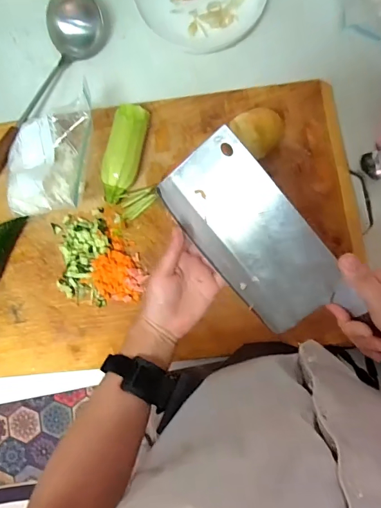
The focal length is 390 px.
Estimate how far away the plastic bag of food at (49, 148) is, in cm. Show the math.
Edges: (82, 79), (64, 209)
True size ≈ 17.0 cm
Apparent size = sqrt((82 - 64)^2 + (209 - 79)^2) = 131 px
Distance = focal length * true size / apparent size = 390 * 17.0 / 131 = 50.6 cm
